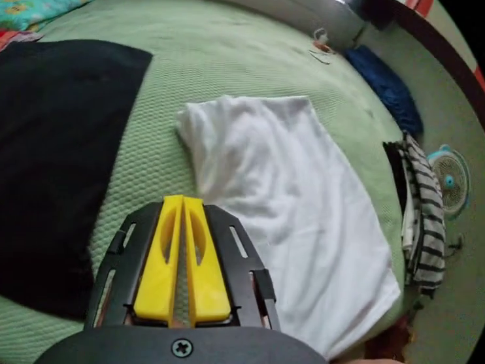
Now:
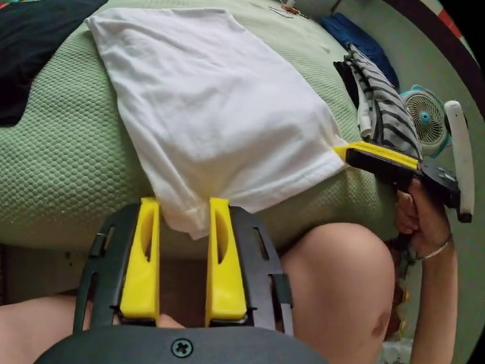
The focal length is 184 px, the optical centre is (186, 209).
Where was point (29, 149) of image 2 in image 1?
hidden
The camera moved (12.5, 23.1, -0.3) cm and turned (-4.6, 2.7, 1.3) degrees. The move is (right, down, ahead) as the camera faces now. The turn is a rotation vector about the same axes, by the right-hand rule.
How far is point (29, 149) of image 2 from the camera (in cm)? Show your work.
Match in image 1: hidden, so can't triangulate
Estimated depth ≈ 17.2 cm
